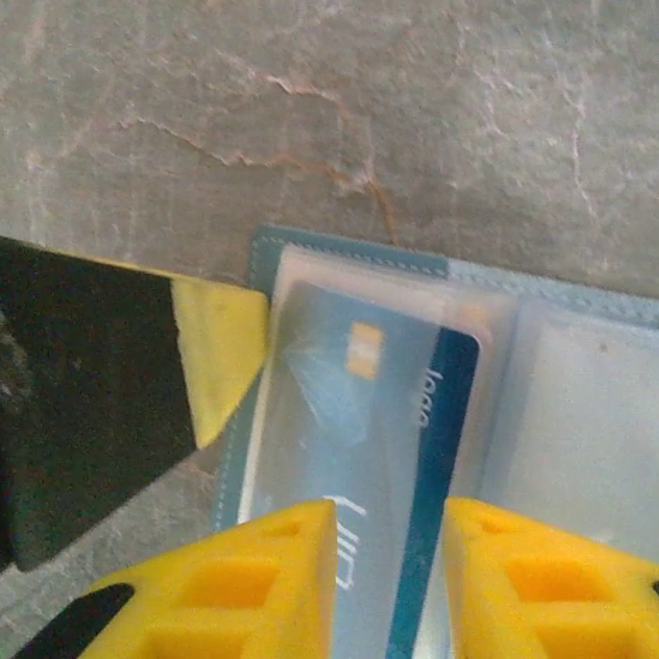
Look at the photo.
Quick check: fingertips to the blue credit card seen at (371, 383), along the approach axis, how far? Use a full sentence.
The blue credit card seen at (371, 383) lies ahead of the gripper tips, along the gripper axis, by 1.6 inches.
